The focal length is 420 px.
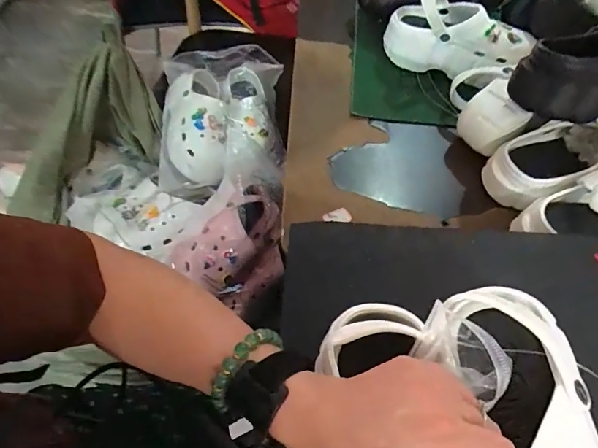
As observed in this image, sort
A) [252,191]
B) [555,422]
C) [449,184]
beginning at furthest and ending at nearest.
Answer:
1. [252,191]
2. [449,184]
3. [555,422]

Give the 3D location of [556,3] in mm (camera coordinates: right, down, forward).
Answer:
(403, -346, 660)

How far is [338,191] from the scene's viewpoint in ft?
2.087

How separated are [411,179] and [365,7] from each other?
36.1 centimetres

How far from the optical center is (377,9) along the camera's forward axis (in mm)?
772

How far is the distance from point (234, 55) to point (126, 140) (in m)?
0.305

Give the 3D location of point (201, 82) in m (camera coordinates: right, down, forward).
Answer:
(-0.208, -0.301, 0.898)

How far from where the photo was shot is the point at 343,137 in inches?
25.86

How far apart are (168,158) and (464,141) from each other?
55.0 cm

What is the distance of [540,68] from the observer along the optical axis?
533mm

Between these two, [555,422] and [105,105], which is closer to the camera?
[555,422]

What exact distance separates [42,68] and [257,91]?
906 millimetres

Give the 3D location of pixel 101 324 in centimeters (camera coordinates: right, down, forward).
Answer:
(-14.7, 7.5, 31.5)

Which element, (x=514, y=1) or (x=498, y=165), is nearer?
(x=498, y=165)

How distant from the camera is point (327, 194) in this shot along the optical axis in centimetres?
63.6

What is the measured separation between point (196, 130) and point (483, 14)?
53.7cm

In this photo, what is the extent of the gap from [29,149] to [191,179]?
73.7cm

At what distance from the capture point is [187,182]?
0.837 meters

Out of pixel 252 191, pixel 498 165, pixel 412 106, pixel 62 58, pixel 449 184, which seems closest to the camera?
pixel 498 165

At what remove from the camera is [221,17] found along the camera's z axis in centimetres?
116.0

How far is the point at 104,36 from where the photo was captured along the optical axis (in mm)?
738

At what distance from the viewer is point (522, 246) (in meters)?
0.470

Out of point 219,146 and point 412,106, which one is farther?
point 219,146
